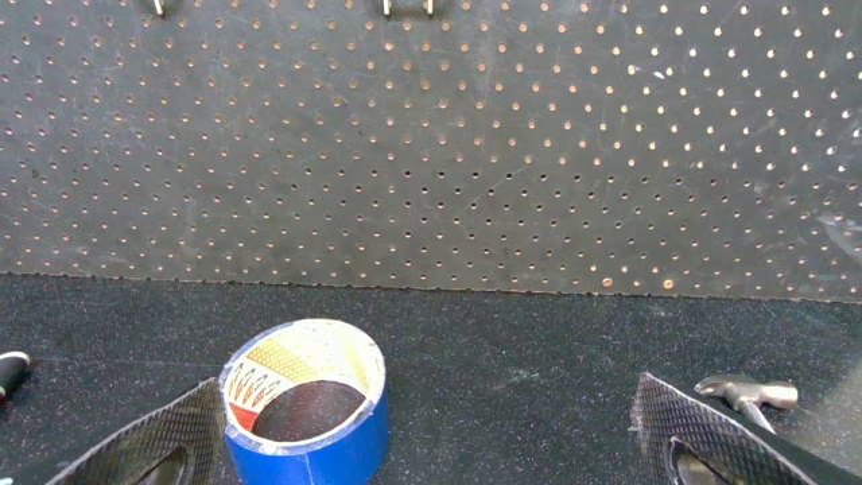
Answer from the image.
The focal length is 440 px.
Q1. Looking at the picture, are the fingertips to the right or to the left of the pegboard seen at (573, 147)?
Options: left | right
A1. left

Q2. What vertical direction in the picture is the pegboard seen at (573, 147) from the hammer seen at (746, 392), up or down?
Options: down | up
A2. up

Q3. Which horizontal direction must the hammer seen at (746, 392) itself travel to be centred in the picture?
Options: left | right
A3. left

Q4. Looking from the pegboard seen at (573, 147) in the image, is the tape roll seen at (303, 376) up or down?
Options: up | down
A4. down

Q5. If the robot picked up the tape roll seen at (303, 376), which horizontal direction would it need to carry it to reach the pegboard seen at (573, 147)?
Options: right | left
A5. right

